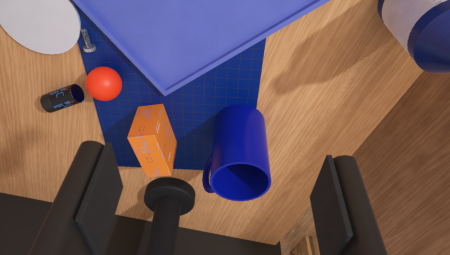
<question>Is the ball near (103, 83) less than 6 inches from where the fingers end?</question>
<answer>Nope</answer>
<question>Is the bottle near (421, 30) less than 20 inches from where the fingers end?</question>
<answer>Yep</answer>
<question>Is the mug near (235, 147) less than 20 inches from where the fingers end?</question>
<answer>Yep</answer>
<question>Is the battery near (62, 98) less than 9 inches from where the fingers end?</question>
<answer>Nope</answer>
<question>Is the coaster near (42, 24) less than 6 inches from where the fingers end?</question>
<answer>Nope</answer>
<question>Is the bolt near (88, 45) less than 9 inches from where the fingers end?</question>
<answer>Nope</answer>
